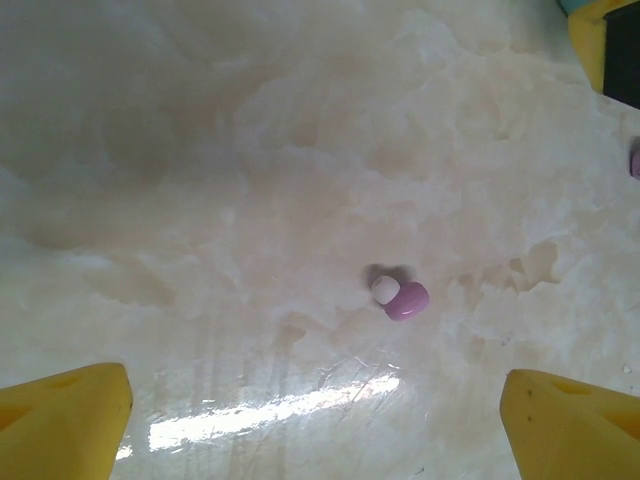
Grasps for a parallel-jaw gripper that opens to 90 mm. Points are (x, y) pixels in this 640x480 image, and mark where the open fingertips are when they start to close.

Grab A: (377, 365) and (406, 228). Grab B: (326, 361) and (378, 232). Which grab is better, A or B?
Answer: A

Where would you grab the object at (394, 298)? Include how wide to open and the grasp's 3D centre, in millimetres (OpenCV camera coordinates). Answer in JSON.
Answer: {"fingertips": [[384, 340], [401, 255]], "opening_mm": 40, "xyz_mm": [37, 25, 180]}

